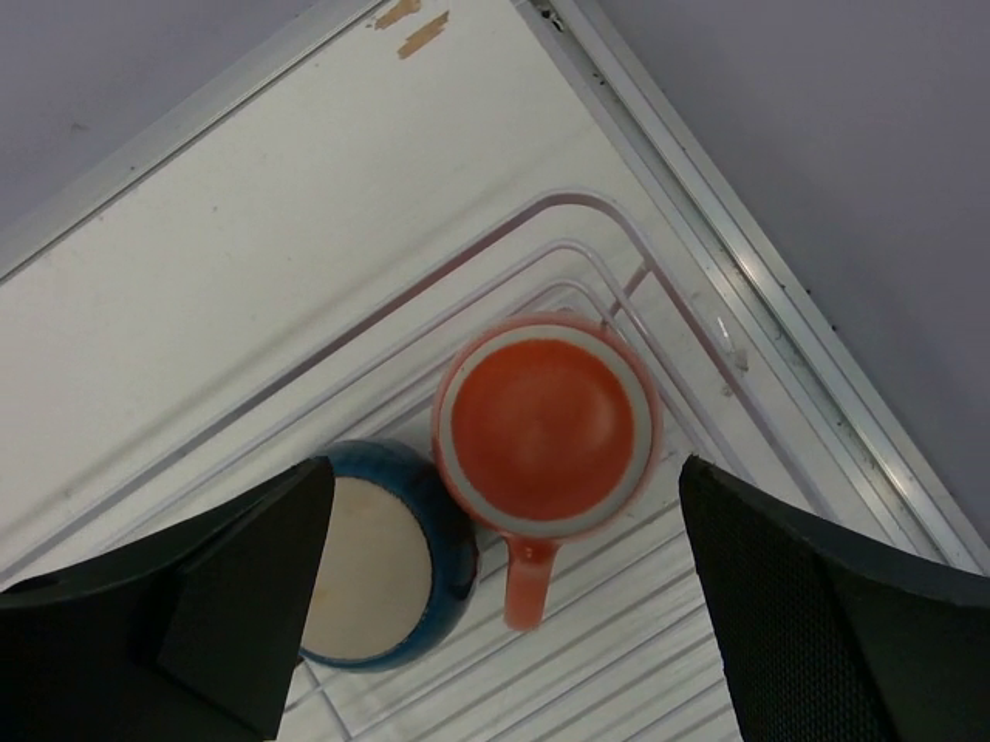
direction to move the dark blue mug at x=396, y=575 to reach the orange mug at x=548, y=418, left or right: right
Toward the dark blue mug at x=396, y=575, the orange mug at x=548, y=418 must move in the image in this vertical direction: down.
